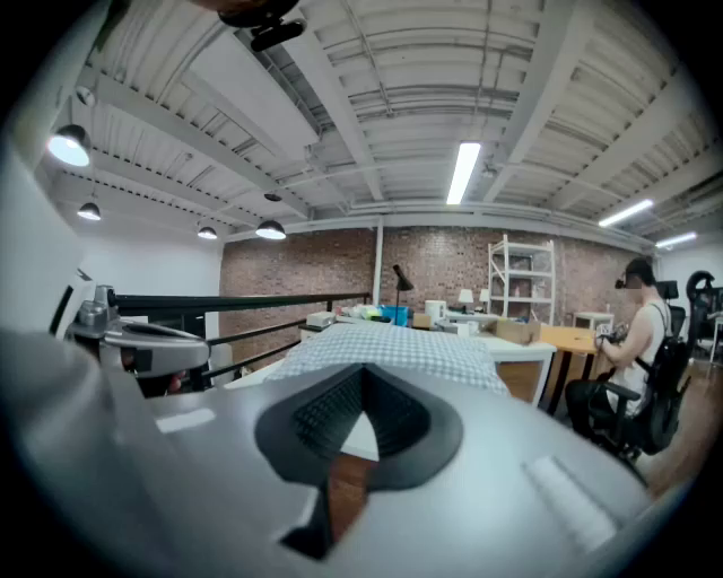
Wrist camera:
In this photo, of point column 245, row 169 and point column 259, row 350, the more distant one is point column 259, row 350.
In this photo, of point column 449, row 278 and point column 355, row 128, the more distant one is point column 449, row 278.
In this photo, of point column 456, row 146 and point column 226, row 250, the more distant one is point column 226, row 250.
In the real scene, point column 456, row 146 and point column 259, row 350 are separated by 6.2 m, point to point.
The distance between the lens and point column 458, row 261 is 3.0 m.
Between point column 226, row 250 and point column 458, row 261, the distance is 7.2 m.
